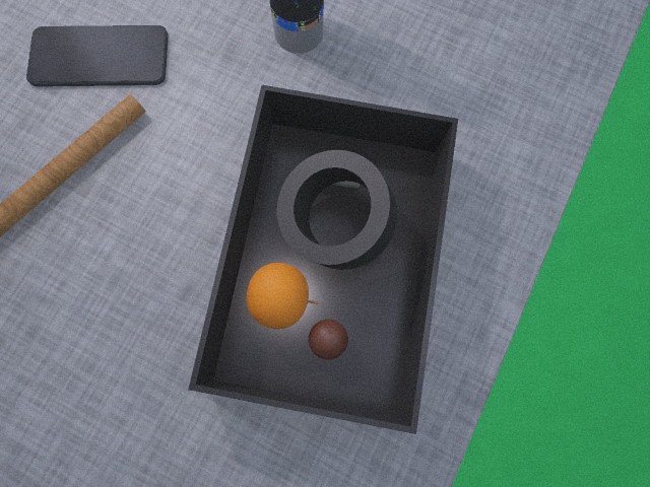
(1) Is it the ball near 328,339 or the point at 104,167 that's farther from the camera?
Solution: the point at 104,167
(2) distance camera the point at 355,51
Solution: roughly 22.5 in
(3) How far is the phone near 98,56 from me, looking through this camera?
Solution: roughly 21.9 in
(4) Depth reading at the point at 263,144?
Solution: roughly 20.2 in
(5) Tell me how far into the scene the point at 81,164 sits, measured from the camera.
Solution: roughly 20.5 in
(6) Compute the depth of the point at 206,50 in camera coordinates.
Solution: roughly 22.4 in
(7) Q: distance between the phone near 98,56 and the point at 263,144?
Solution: roughly 9.2 in
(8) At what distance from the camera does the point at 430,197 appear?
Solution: roughly 20.4 in
